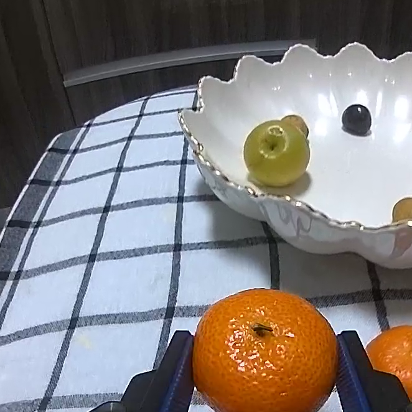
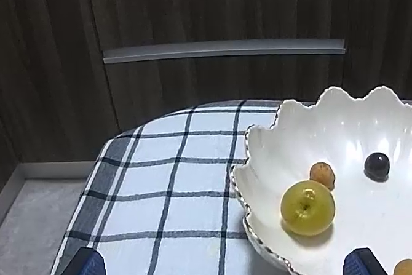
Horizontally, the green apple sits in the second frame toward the right.
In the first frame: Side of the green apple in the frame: right.
